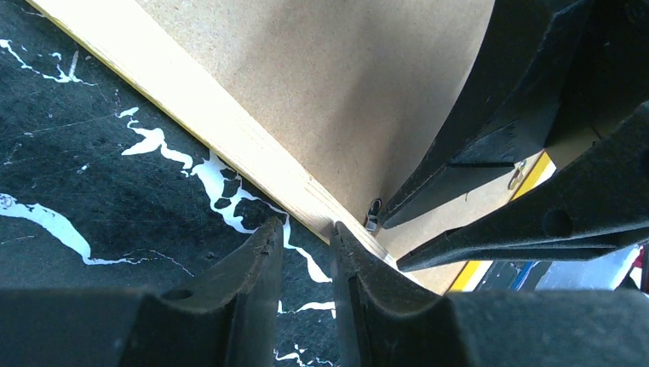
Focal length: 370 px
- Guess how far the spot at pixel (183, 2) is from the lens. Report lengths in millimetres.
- Around 99 millimetres.
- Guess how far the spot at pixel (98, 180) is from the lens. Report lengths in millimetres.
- Around 109 millimetres.
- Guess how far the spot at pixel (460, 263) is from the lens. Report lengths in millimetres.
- Around 260 millimetres.
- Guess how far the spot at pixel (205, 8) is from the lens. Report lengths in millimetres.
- Around 102 millimetres.
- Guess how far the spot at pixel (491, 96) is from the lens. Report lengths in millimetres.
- Around 116 millimetres.
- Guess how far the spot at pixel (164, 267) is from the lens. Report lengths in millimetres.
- Around 132 millimetres.
